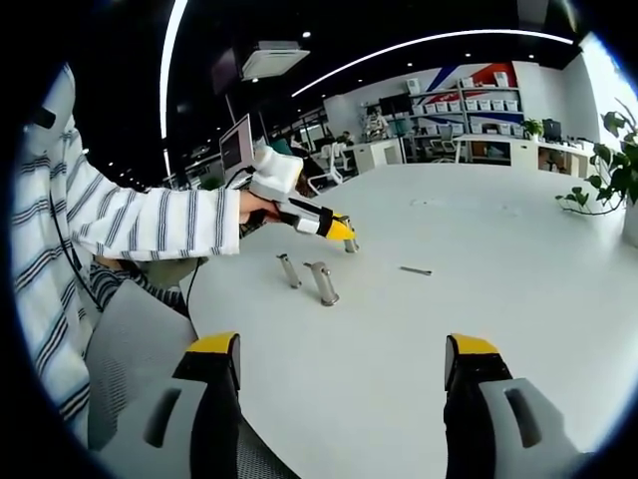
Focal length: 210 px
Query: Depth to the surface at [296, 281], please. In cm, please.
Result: 35 centimeters
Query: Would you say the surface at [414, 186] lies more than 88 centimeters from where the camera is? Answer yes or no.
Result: no
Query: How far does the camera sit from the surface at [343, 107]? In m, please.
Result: 4.96 meters
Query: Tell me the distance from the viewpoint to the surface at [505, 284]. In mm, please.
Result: 216 millimeters
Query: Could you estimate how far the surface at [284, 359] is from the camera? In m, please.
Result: 0.23 meters
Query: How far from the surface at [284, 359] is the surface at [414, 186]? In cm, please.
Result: 67 centimeters
